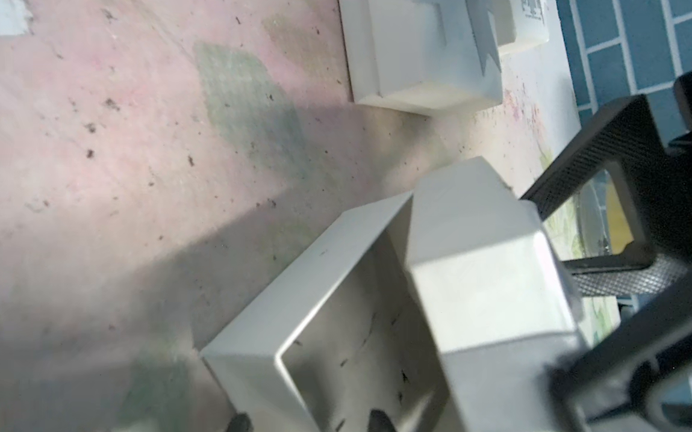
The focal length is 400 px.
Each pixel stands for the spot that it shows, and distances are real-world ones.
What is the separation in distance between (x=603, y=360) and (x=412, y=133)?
0.130 meters

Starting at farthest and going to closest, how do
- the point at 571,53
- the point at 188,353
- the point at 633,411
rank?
1. the point at 571,53
2. the point at 188,353
3. the point at 633,411

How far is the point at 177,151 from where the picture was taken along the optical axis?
0.099 metres

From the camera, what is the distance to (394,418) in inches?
5.17

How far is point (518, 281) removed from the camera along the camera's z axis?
0.239ft

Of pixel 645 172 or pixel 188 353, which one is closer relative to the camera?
pixel 188 353

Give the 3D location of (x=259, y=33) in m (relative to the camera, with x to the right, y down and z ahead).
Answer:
(-0.028, -0.054, 0.123)

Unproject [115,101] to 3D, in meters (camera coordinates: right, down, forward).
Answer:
(-0.054, -0.025, 0.088)

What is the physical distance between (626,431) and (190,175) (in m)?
0.102

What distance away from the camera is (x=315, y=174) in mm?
137

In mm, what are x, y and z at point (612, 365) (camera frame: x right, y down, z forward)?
(43, 23, 72)

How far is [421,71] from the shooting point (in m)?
0.138

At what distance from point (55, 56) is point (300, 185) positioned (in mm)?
73

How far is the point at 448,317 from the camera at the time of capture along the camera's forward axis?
77 mm

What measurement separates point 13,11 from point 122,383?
7.5 centimetres

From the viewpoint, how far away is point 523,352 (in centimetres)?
7.7

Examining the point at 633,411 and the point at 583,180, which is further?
the point at 583,180

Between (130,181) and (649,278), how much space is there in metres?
0.156

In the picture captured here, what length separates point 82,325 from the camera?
79mm

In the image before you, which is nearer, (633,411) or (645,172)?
(633,411)

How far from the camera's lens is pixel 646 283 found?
0.141 metres

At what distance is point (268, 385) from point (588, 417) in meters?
0.060

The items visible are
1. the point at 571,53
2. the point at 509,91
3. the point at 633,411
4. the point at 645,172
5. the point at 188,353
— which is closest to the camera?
the point at 633,411
